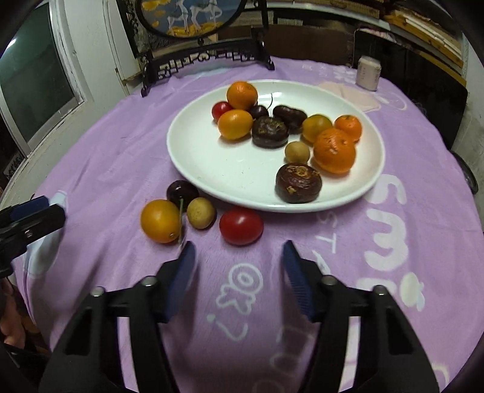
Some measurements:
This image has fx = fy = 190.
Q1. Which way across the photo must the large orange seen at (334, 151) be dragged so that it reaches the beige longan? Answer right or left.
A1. left

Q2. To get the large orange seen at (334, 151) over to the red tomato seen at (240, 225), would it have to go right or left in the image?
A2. left

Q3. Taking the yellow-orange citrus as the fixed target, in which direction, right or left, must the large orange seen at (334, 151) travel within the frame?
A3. left

